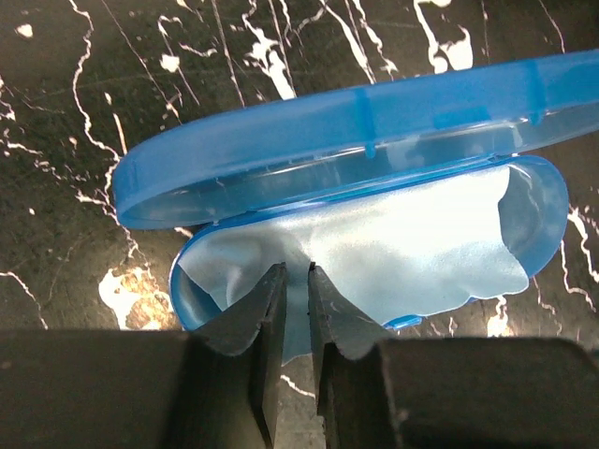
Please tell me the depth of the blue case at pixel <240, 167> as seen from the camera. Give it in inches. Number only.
3.0
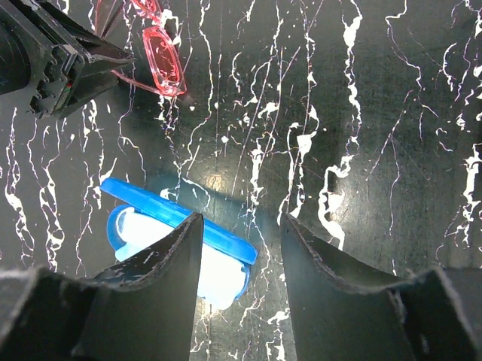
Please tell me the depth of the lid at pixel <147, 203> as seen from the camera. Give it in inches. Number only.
9.8
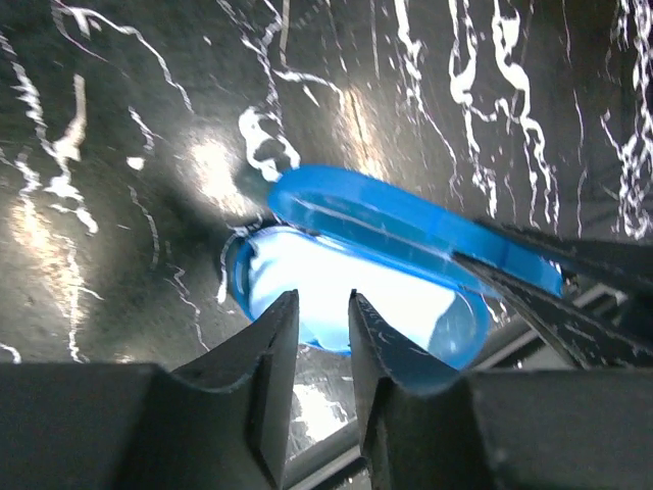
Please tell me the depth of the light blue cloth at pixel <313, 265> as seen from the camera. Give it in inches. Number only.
8.5
